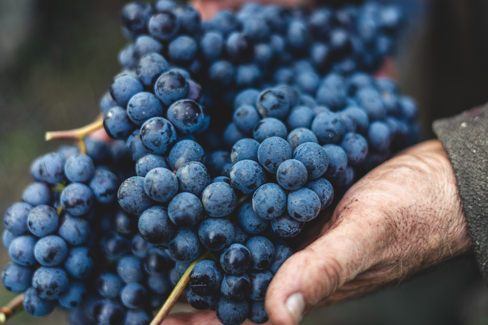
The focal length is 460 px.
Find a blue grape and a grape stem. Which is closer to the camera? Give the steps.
Blue grape: pixel (155, 225), depth ≈ 16.8 cm
Grape stem: pixel (77, 133), depth ≈ 21.0 cm
Compare the depths: 16.8 < 21.0
Closer: blue grape
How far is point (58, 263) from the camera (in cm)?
18.6
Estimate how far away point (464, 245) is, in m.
0.209
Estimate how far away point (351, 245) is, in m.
0.167
